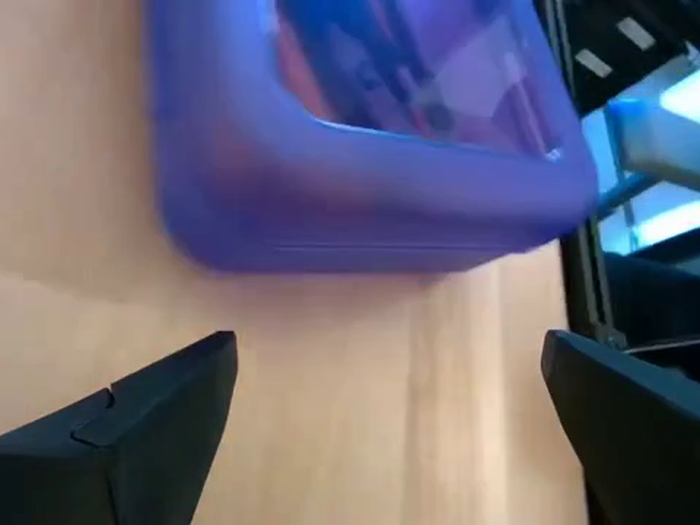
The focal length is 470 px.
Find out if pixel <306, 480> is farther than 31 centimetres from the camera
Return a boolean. false
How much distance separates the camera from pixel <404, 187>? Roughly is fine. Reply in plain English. Somewhere near 12 centimetres.
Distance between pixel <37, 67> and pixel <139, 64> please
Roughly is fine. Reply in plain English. Looks like 3 centimetres.
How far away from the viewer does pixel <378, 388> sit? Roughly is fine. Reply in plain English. The camera is 16 centimetres from pixel <378, 388>.
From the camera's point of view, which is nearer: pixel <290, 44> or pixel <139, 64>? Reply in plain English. Pretty sure it's pixel <139, 64>.
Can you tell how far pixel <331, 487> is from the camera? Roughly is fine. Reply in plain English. About 14 centimetres from the camera.
